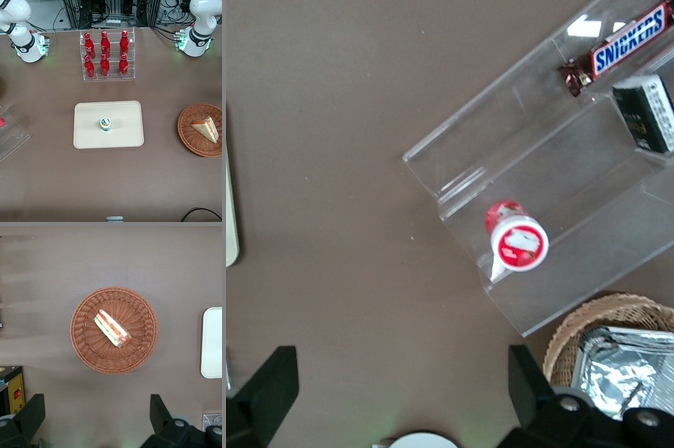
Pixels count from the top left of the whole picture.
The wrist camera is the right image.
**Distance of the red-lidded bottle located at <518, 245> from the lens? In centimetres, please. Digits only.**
35.8

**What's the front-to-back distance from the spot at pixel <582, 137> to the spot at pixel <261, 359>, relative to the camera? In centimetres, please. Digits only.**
10.7

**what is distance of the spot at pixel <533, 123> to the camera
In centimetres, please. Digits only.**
48.8

